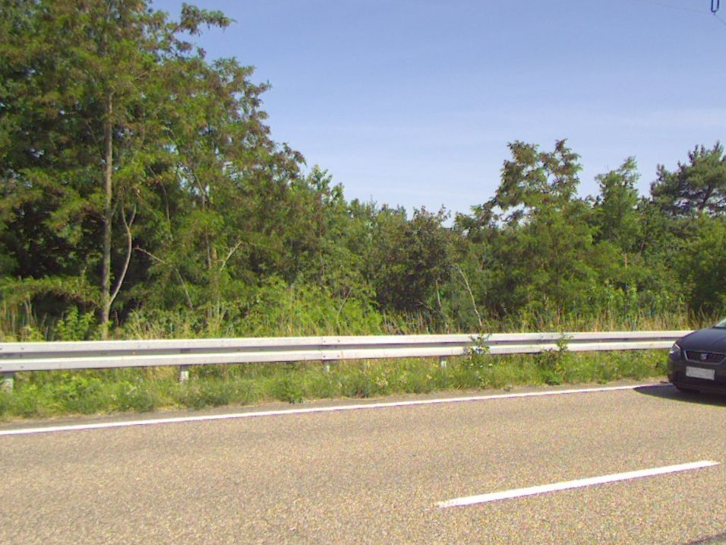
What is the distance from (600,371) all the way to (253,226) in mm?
15106

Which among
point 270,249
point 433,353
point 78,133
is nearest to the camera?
point 433,353

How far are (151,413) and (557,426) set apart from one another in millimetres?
4317

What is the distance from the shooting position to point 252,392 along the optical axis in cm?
922

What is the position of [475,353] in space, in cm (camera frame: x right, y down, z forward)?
(171, 118, 1141)

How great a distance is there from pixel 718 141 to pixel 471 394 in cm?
5420

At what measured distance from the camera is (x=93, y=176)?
17335mm

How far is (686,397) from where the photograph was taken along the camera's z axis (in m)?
10.2

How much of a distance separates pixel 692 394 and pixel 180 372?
22.9 ft

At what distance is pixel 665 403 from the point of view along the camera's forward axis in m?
9.59

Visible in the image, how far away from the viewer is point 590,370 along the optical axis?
1231cm

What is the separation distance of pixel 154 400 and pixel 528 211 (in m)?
18.4

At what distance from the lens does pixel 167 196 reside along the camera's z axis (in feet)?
71.8

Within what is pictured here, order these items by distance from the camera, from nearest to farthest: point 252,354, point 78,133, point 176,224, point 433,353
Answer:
point 252,354, point 433,353, point 78,133, point 176,224

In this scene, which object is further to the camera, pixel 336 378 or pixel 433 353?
pixel 433 353

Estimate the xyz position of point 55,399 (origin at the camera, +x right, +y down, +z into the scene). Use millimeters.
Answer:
(-3342, 1321, 8068)

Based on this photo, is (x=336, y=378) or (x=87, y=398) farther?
(x=336, y=378)

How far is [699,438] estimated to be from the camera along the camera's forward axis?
734 centimetres

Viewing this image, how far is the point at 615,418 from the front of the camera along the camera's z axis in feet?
27.6

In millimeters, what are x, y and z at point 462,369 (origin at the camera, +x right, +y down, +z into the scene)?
(1446, 1359, 10959)

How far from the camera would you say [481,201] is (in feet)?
85.0

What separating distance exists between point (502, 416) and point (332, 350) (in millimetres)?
2780

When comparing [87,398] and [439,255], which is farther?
[439,255]
